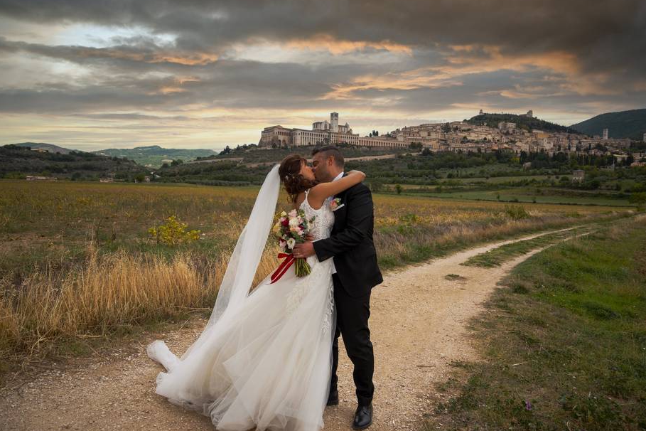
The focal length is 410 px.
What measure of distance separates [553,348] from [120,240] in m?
13.1

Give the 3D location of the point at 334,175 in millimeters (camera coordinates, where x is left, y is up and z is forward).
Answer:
(-117, 408, 4149)

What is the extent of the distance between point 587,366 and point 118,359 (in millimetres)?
6367

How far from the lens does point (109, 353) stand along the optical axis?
539cm

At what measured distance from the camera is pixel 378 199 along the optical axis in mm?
49536

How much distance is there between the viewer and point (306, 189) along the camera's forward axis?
4175 mm

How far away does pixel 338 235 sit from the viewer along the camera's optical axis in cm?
395

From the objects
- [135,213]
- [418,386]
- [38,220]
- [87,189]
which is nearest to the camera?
[418,386]

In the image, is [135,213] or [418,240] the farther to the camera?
[135,213]

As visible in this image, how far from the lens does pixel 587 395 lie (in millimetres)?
4844

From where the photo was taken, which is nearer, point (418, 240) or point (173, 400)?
point (173, 400)

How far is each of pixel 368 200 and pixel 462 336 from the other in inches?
158

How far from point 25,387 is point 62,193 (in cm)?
3784

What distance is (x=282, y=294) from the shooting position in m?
4.07

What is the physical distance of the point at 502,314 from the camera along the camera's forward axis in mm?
8168

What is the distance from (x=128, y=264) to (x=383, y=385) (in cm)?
515

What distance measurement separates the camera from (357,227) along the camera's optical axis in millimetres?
3983

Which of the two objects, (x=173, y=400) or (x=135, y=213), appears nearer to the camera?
(x=173, y=400)

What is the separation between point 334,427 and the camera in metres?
4.09

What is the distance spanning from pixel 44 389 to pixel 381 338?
4.55 meters

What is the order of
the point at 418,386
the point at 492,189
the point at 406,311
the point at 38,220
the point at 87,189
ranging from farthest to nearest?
1. the point at 492,189
2. the point at 87,189
3. the point at 38,220
4. the point at 406,311
5. the point at 418,386

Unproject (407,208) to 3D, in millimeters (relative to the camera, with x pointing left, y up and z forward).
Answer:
(-8292, 726, 39859)

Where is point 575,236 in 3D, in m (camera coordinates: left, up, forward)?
(-14.16, -1.17, 22.68)
